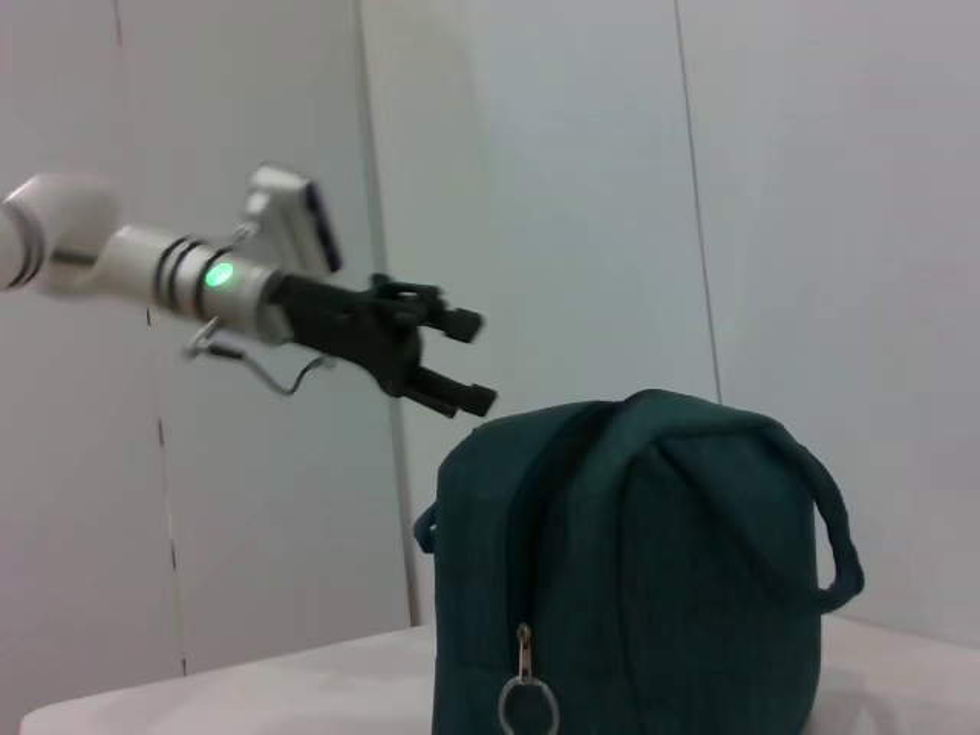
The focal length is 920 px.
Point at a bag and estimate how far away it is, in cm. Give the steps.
Pixel: (634, 532)
Edge pixels: (435, 562), (858, 562)
Apparent size = 858 - 435 = 423 px
Actual size ≈ 21.7 cm
Depth = focal length · actual size / apparent size = 920 · 21.7 / 423 = 47.2 cm
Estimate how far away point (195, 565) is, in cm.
140.9
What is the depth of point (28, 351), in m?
1.348
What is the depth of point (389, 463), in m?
1.519
